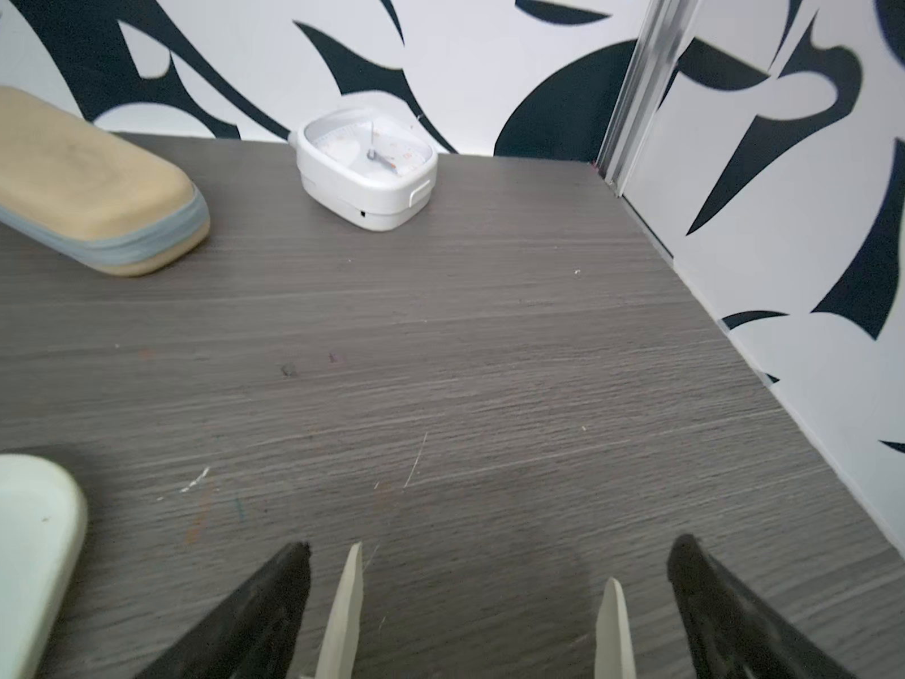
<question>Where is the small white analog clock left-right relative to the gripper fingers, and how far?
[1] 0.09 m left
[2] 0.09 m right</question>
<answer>[1]</answer>
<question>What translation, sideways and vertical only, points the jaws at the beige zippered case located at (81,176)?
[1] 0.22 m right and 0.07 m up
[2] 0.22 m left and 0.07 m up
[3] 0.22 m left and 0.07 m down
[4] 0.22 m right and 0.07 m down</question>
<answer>[2]</answer>
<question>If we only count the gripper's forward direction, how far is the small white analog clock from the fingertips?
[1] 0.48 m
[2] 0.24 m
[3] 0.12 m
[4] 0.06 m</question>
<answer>[2]</answer>
